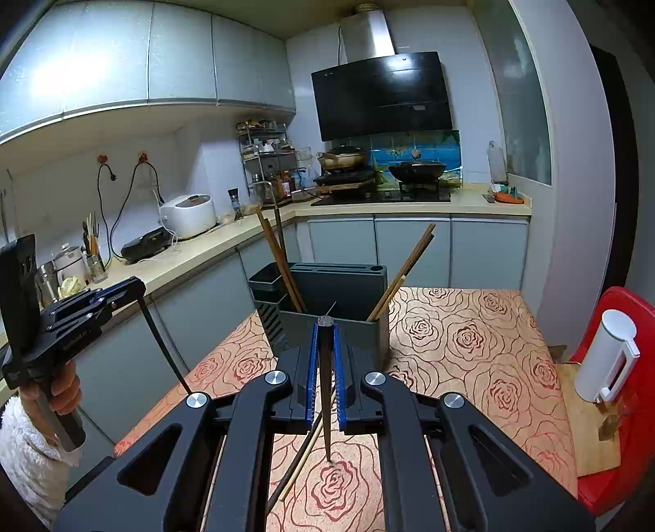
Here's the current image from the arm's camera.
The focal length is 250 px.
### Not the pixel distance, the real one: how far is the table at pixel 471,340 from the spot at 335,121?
152.4 cm

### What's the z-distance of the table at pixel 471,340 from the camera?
39.6 cm

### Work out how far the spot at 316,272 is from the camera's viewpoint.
38.3 cm

